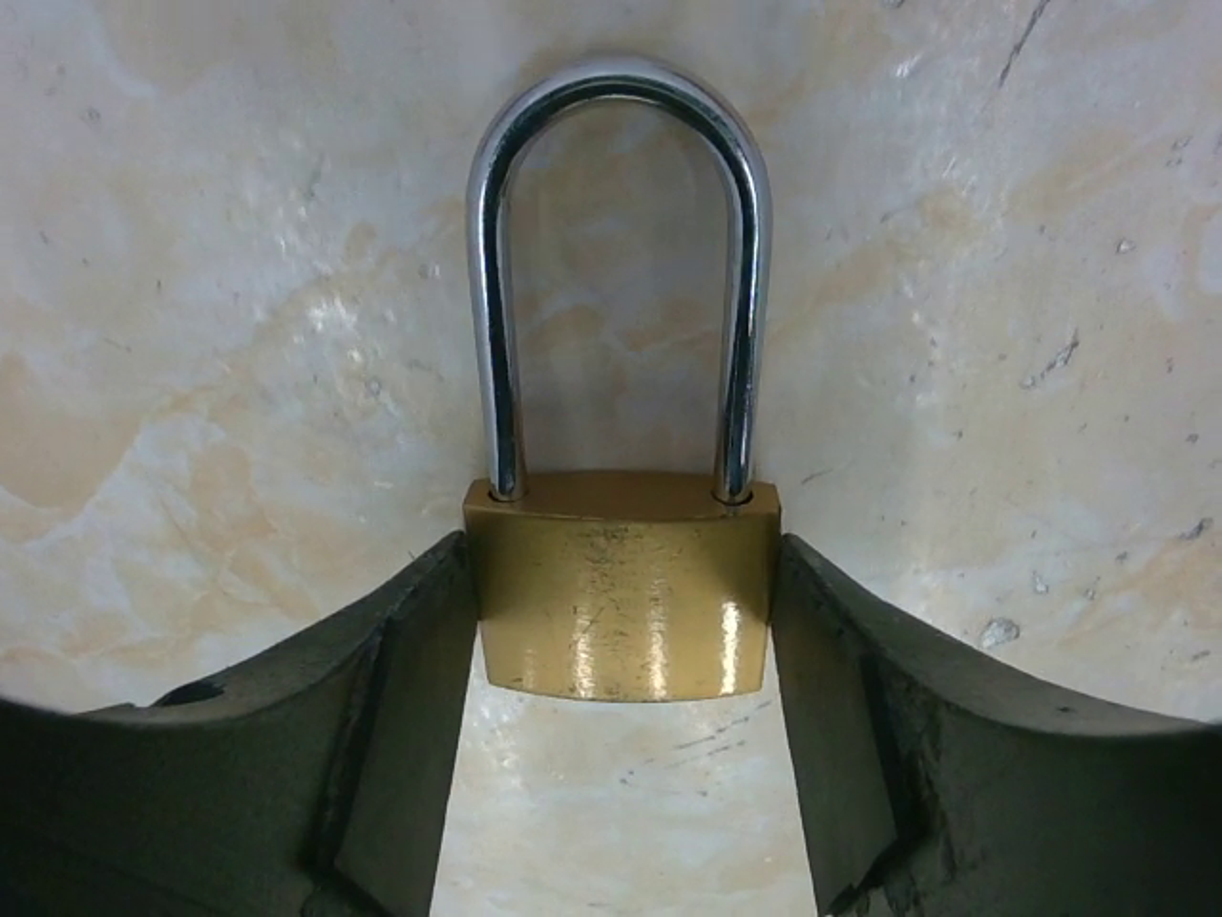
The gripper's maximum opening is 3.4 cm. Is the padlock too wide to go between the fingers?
yes

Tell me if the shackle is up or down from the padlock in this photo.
up

